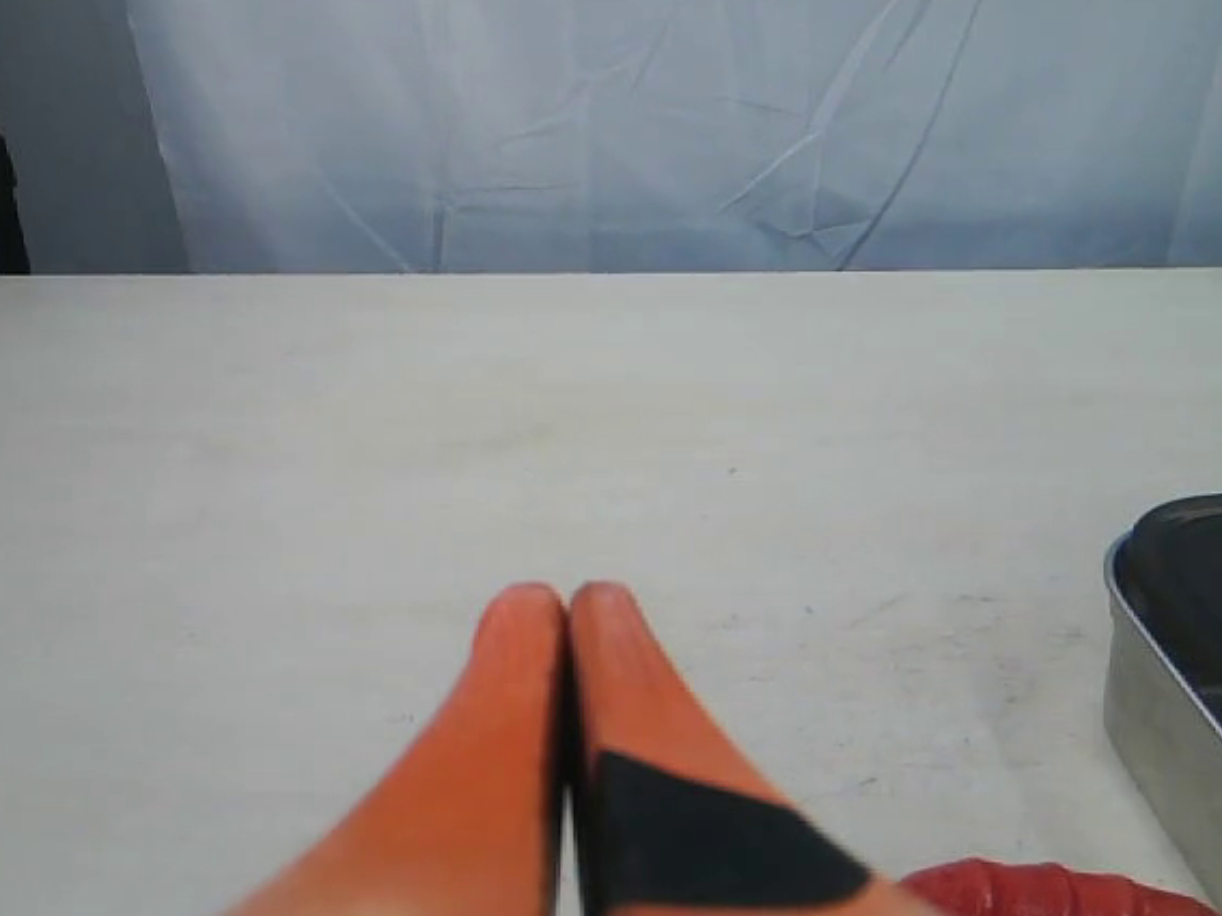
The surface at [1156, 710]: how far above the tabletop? around 4.3 cm
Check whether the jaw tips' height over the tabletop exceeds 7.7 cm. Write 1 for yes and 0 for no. 1
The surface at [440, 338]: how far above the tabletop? around 0.0 cm
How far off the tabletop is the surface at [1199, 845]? around 1.6 cm
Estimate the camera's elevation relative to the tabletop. around 27.5 cm
